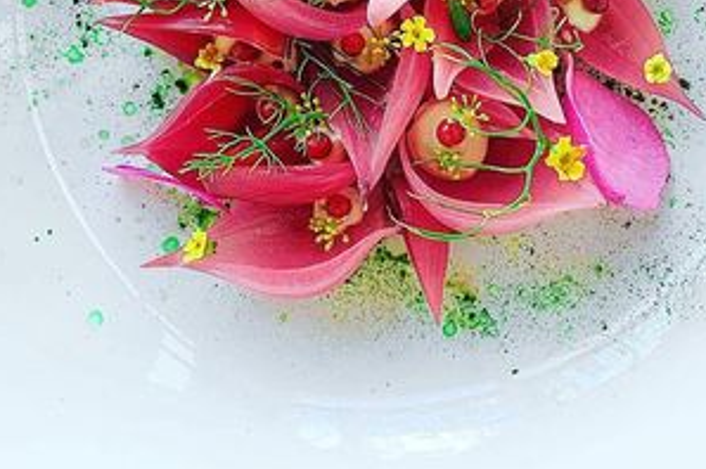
Longest side of the pink flower petal at 283,249 — how long?
approximately 52 mm
Determine the distance from the pink and red dish at 392,20 to the pink flower petal at 283,249.
approximately 53 mm
Tell me how far into the scene the pink and red dish sits, measured from the camera.
approximately 469 mm
